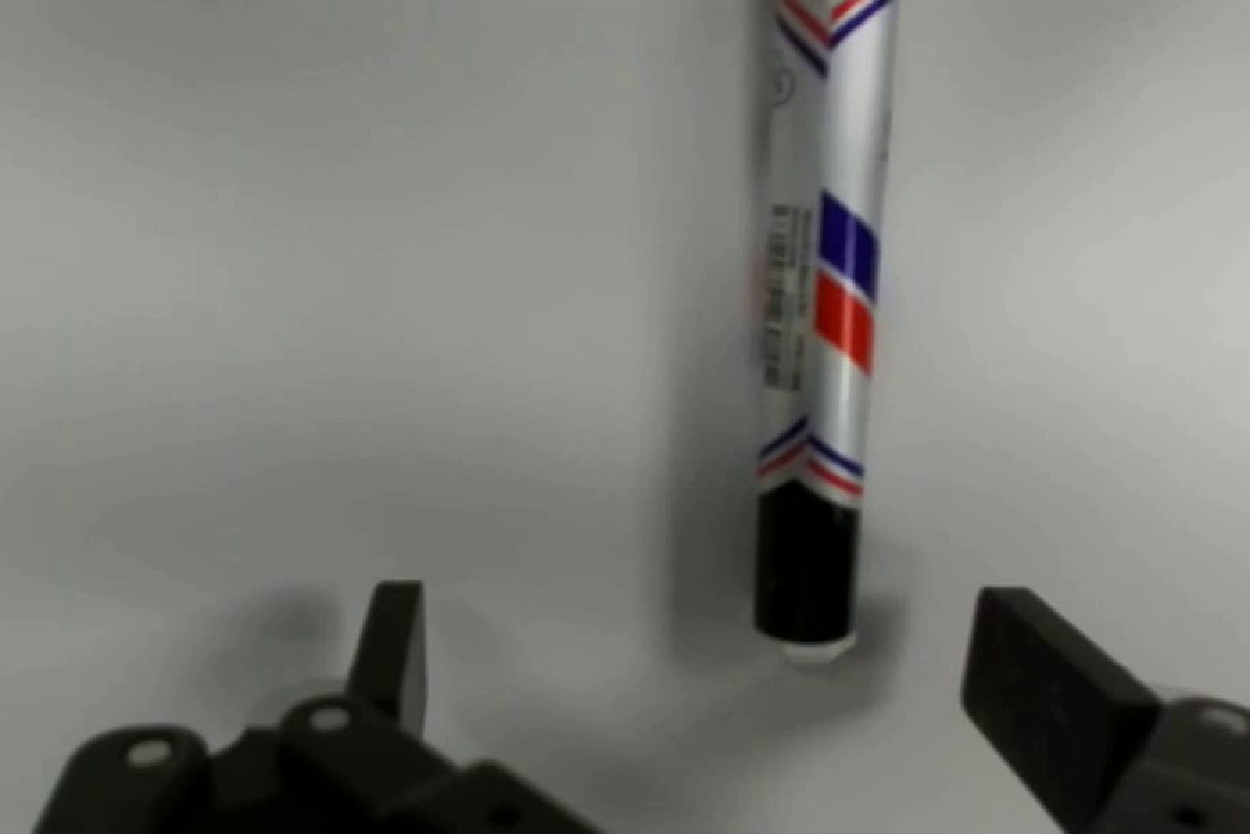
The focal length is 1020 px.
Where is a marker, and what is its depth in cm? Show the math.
Pixel: (812, 418)
Endpoints: (763, 329), (873, 333)
Span in pixels = sqrt((873 - 763)^2 + (333 - 329)^2) = 110 px
Physical span: about 1.5 cm
Depth = focal length * physical span / span in pixels = 1020 * 1.5 / 110 = 13.9 cm
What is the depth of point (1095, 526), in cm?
16.3
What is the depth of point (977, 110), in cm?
14.2
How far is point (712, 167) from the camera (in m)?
0.146
